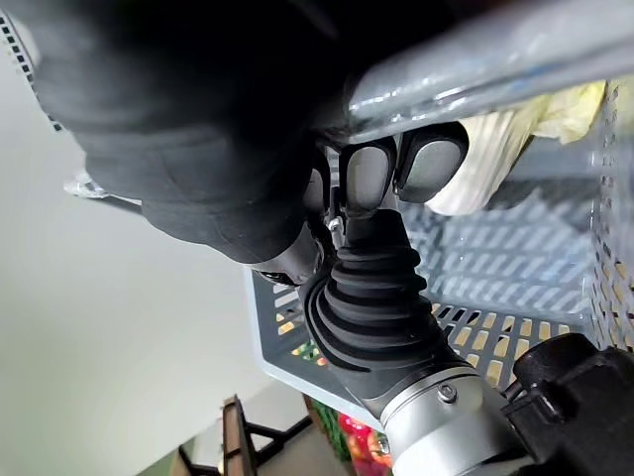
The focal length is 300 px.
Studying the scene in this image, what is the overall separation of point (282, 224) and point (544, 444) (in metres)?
0.109

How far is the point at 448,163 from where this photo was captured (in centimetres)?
9.5

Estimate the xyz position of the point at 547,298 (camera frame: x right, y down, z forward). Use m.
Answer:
(0.226, 0.047, 0.282)

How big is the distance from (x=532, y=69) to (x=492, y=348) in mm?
289

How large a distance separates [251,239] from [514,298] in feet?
1.054

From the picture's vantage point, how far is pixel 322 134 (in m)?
0.069

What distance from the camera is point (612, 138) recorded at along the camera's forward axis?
192 millimetres

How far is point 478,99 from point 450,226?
0.955 feet

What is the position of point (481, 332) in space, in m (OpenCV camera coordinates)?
(0.172, 0.083, 0.296)

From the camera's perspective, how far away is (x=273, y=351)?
35.6 centimetres

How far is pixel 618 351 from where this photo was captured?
9.2cm

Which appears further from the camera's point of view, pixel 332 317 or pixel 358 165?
pixel 332 317

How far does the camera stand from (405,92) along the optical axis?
5.8 centimetres

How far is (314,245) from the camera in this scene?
110 mm

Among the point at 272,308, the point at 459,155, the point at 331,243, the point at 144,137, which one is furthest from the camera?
the point at 272,308

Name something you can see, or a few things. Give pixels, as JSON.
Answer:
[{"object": "cabbage", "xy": [505, 139]}]

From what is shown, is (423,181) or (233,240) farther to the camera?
(423,181)

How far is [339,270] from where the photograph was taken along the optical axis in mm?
131
